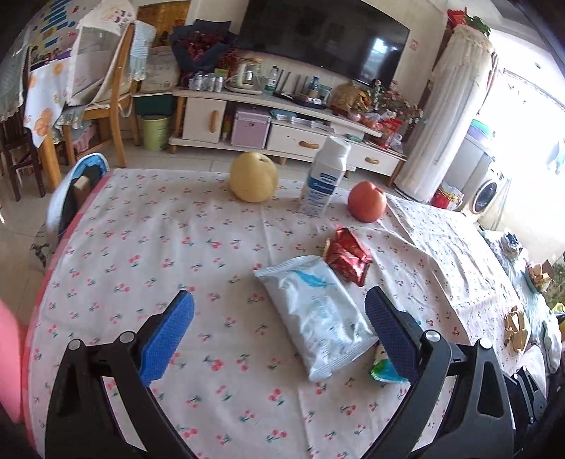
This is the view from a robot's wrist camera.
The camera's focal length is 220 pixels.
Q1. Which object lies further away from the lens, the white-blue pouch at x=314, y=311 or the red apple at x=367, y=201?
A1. red apple

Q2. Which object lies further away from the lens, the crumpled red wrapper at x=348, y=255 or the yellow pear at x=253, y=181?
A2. yellow pear

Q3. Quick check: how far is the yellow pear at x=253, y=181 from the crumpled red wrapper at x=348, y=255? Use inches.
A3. 6.8

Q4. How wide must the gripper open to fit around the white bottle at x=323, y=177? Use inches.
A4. 2.0

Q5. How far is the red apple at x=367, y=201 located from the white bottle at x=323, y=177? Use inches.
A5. 4.4

